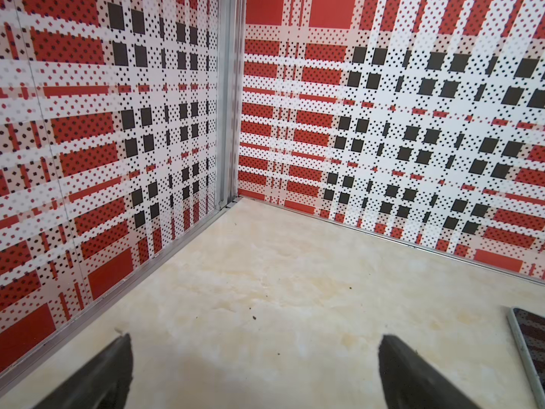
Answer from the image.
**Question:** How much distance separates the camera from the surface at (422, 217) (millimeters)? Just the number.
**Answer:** 499

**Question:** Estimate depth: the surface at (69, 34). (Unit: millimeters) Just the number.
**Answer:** 232

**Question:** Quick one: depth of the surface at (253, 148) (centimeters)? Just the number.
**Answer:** 54.3

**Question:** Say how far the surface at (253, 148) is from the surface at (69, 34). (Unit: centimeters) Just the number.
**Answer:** 34.9

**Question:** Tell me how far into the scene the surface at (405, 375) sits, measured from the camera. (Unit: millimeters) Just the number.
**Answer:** 81

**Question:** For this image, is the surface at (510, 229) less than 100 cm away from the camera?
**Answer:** Yes.

